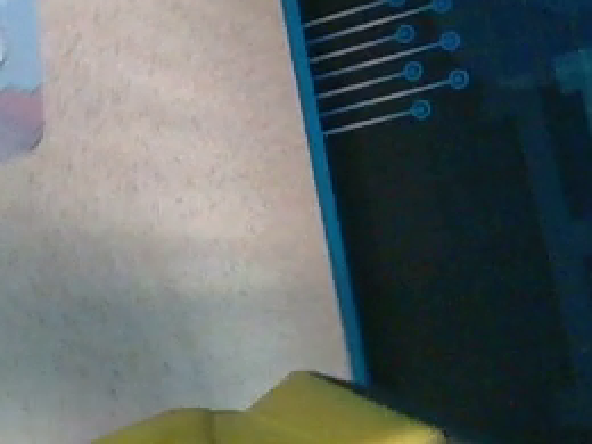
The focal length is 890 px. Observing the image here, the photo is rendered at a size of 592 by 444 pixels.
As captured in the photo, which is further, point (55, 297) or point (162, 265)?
point (162, 265)

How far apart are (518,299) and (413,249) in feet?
0.321

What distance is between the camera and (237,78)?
67.7 centimetres

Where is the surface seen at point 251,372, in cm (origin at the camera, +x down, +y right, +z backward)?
(9.8, -3.1, -60.0)

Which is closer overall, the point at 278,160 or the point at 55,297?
the point at 55,297

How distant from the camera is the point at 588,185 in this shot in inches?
30.05

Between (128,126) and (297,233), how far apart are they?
23.7cm

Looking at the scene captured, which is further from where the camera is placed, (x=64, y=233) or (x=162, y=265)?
(x=162, y=265)

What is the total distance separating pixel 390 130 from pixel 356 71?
0.067m

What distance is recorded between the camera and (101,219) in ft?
1.547

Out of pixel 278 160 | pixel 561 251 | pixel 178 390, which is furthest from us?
pixel 561 251

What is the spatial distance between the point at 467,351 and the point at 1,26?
57.9cm

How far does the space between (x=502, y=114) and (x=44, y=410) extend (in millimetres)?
521

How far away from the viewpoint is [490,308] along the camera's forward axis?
789 mm

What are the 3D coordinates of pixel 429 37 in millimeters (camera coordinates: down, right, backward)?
(-170, 121, -819)

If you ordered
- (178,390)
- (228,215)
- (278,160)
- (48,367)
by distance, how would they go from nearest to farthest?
(48,367), (178,390), (228,215), (278,160)

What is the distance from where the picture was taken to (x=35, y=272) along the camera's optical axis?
1.355 ft

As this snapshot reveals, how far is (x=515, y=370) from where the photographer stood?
2.555 feet

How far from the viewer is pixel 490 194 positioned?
0.793m

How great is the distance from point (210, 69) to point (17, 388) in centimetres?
31.3

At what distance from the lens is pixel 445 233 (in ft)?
2.643

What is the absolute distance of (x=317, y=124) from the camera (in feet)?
2.798

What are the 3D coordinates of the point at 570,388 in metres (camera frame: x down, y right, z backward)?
(0.133, 0.220, -0.762)
